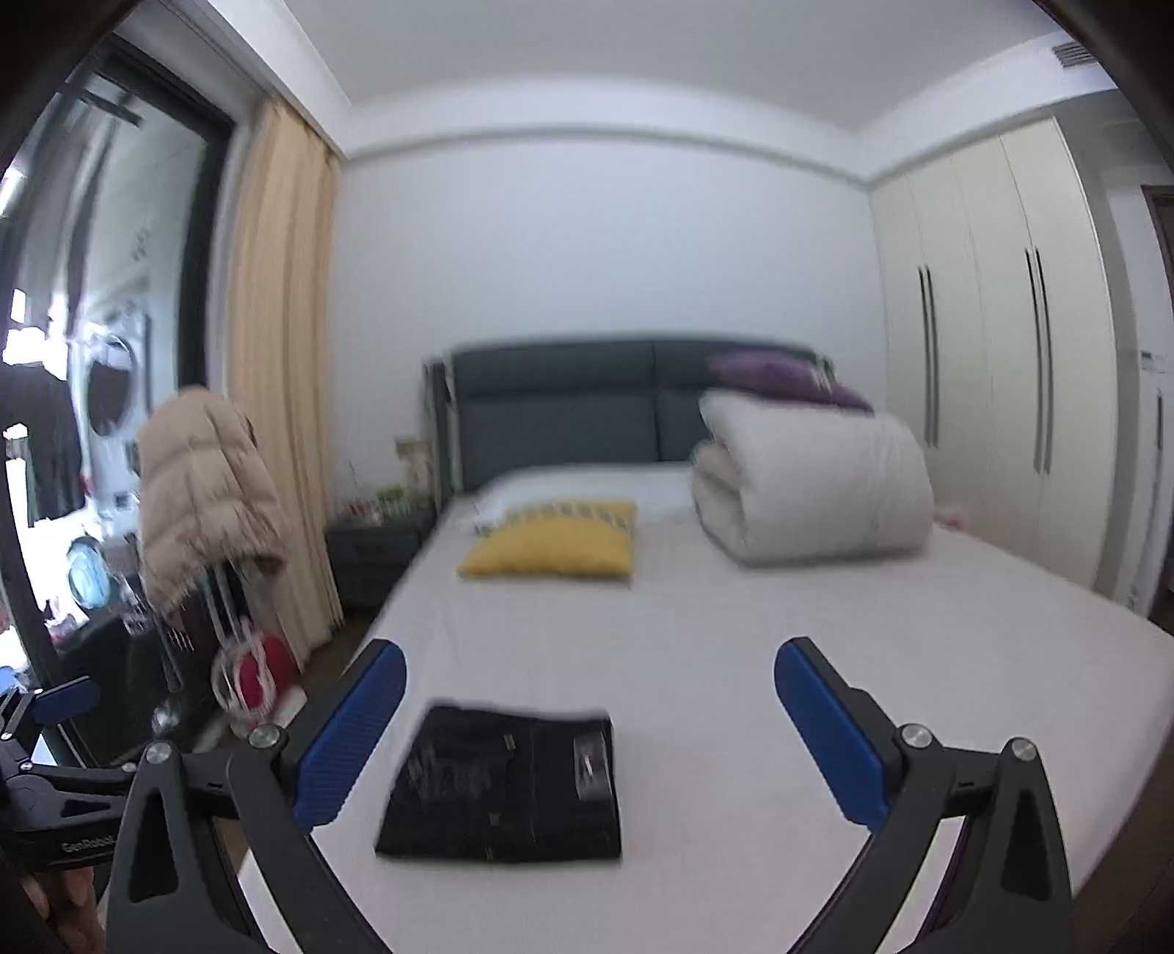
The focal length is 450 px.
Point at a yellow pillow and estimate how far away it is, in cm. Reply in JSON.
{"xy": [550, 547], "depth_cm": 106.8}
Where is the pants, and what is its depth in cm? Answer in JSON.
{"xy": [506, 786], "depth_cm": 41.1}
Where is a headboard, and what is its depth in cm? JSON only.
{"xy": [558, 412], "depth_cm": 195.0}
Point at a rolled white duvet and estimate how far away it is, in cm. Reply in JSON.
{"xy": [807, 492], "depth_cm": 96.8}
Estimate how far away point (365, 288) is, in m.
1.792
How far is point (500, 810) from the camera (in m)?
0.380
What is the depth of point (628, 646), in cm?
74.8
